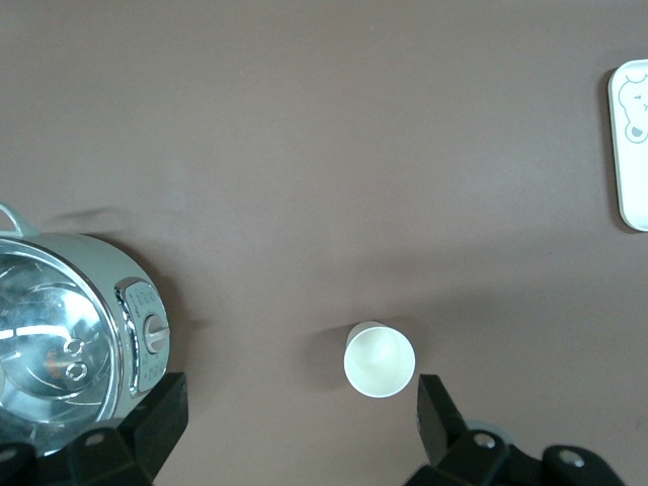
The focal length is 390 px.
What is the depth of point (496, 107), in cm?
50.8
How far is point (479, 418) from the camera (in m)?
0.509
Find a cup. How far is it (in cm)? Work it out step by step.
Location: (379, 354)
Edges: (379, 323), (379, 397)
Apparent size = 397 − 323 = 74 px
True size ≈ 7.9 cm
Depth = focal length × true size ÷ apparent size = 390 × 7.9 ÷ 74 = 41.6 cm
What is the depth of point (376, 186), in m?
0.503
